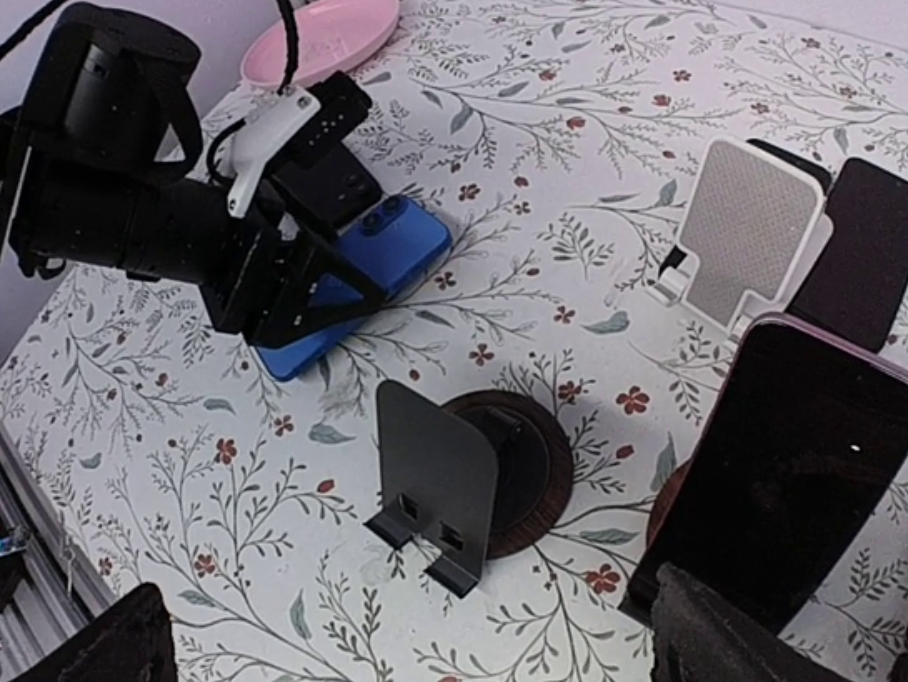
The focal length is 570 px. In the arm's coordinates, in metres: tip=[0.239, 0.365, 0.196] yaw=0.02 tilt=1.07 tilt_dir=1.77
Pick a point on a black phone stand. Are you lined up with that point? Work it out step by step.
Black phone stand: pixel (478, 467)
Going straight down, the gripper lands at: (541, 642)
Offset right in the image: about -0.009 m
Offset up in the image: about 0.068 m
Image right, in the arm's axes = (cos(yaw), sin(yaw)) = (cos(0.02), sin(0.02)) = (1.000, 0.020)
Image up, in the arm's axes = (-sin(yaw), cos(yaw)) = (-0.020, 1.000)
Move = offset right * image right + offset up * image up = -0.009 * (1.000, 0.020) + 0.068 * (-0.020, 1.000) = (-0.010, 0.068) m
New position = tip + move = (0.239, 0.365) + (-0.010, 0.068) = (0.229, 0.433) m
Length of the move = sqrt((-0.010)^2 + 0.068^2) = 0.069 m
Lined up (within 0.02 m)? 0.069 >= 0.02, so no
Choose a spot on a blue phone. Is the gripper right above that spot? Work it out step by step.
Blue phone: pixel (397, 239)
Going straight down, the gripper lands at: (541, 642)
Offset right in the image: about -0.058 m
Offset up in the image: about 0.246 m
Image right, in the arm's axes = (cos(yaw), sin(yaw)) = (cos(0.02), sin(0.02)) = (1.000, 0.020)
Image up, in the arm's axes = (-sin(yaw), cos(yaw)) = (-0.020, 1.000)
Move = offset right * image right + offset up * image up = -0.058 * (1.000, 0.020) + 0.246 * (-0.020, 1.000) = (-0.063, 0.245) m
New position = tip + move = (0.239, 0.365) + (-0.063, 0.245) = (0.176, 0.610) m
Length of the move = sqrt((-0.063)^2 + 0.245^2) = 0.253 m
Lined up (within 0.02 m)? 0.253 >= 0.02, so no
